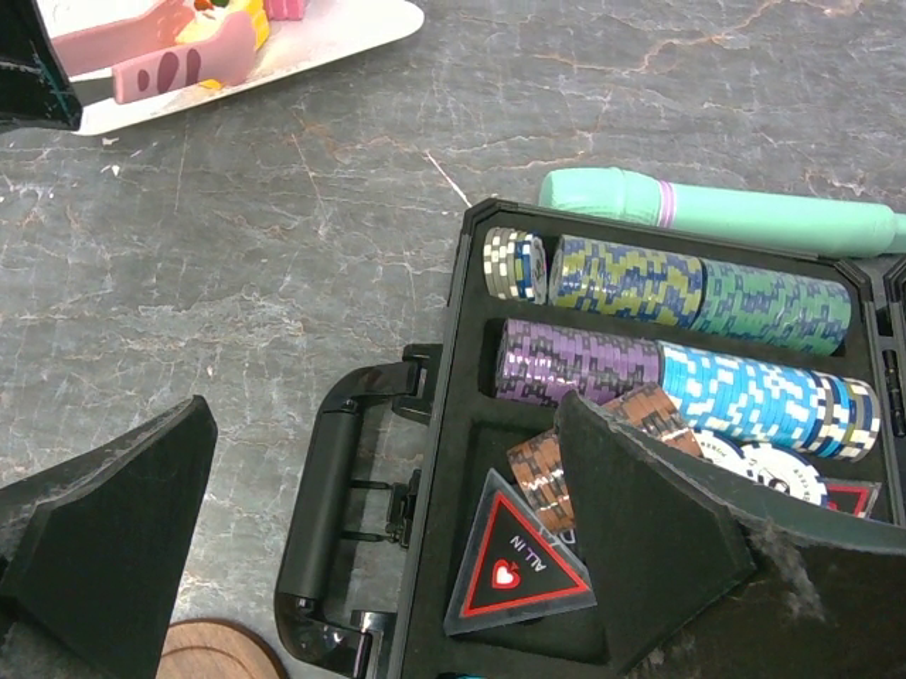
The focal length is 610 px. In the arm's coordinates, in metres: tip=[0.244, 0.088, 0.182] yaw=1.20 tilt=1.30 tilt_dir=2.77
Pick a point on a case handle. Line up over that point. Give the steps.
Case handle: at (329, 495)
Going straight down, the gripper lands at: (385, 499)
Error right in the picture ≈ -0.027 m
Error up in the picture ≈ 0.006 m
Picture right, in the arm's axes = (cos(yaw), sin(yaw)) = (cos(1.20), sin(1.20)) = (0.362, 0.932)
Picture up, in the arm's axes = (-sin(yaw), cos(yaw)) = (-0.932, 0.362)
Move = error right × picture right + error up × picture up = -0.027 × (0.362, 0.932) + 0.006 × (-0.932, 0.362) = (-0.015, -0.023) m
New position = tip + move = (0.244, 0.088) + (-0.015, -0.023) = (0.229, 0.065) m
Length of the move = √((-0.015)² + (-0.023)²) = 0.027 m
Lined up before moving (within 0.02 m)? 0.027 ≥ 0.02, so no
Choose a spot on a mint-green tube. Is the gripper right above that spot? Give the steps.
Mint-green tube: at (728, 212)
Going straight down, the gripper lands at: (385, 499)
Error right in the picture ≈ 0.192 m
Error up in the picture ≈ 0.160 m
Picture right, in the arm's axes = (cos(yaw), sin(yaw)) = (cos(1.20), sin(1.20)) = (0.362, 0.932)
Picture up, in the arm's axes = (-sin(yaw), cos(yaw)) = (-0.932, 0.362)
Move = error right × picture right + error up × picture up = 0.192 × (0.362, 0.932) + 0.160 × (-0.932, 0.362) = (-0.080, 0.237) m
New position = tip + move = (0.244, 0.088) + (-0.080, 0.237) = (0.164, 0.325) m
Length of the move = √((-0.080)² + 0.237²) = 0.250 m
Lined up (within 0.02 m)? 0.250 ≥ 0.02, so no
